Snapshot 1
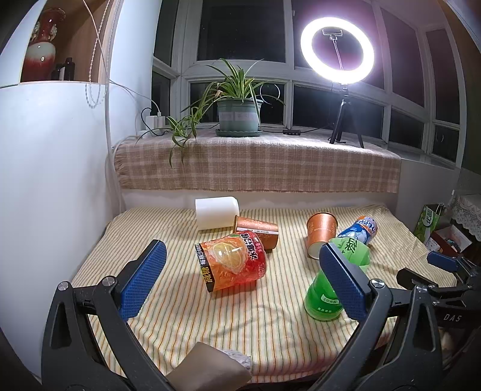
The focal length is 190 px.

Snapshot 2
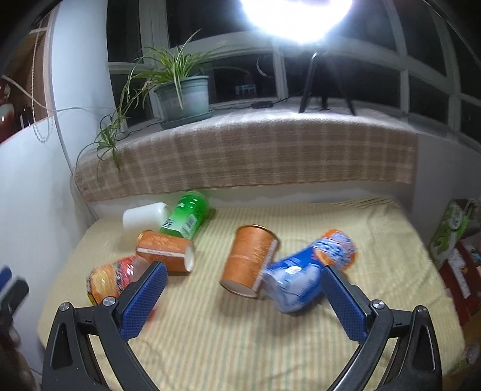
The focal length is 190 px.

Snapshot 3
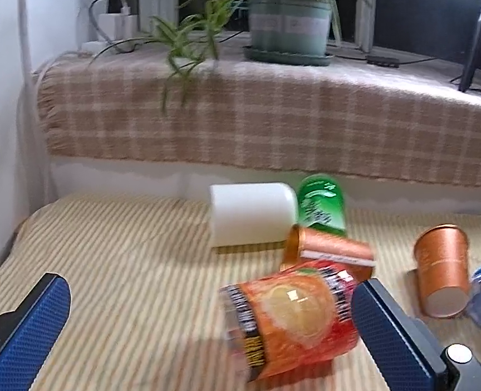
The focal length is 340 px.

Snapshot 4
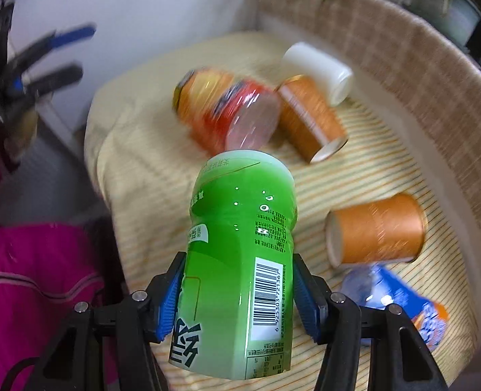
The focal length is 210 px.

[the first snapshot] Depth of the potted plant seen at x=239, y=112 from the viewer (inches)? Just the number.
19.6
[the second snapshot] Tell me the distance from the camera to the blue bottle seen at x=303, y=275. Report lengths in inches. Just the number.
7.3
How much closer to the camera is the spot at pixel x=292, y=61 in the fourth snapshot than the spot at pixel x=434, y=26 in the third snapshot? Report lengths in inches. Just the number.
29.8
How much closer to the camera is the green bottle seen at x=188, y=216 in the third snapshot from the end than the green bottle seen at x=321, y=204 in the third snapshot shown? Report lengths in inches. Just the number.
2.4
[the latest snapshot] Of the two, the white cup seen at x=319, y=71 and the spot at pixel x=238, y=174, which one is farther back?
white cup seen at x=319, y=71
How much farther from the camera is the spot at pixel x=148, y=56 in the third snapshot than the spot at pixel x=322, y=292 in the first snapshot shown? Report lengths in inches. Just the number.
12.3
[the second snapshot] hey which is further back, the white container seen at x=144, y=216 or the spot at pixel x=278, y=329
white container seen at x=144, y=216
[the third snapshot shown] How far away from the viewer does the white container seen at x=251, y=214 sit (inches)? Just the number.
14.6
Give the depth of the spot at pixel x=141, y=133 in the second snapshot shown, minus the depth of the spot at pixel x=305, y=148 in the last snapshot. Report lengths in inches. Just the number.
10.0
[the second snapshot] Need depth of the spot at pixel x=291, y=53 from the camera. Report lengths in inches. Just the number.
28.0
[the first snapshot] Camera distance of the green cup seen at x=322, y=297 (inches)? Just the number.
7.3
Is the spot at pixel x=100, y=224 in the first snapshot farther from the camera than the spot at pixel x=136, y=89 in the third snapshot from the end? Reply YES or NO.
NO
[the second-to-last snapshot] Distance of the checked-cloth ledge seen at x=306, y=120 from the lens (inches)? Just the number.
16.6
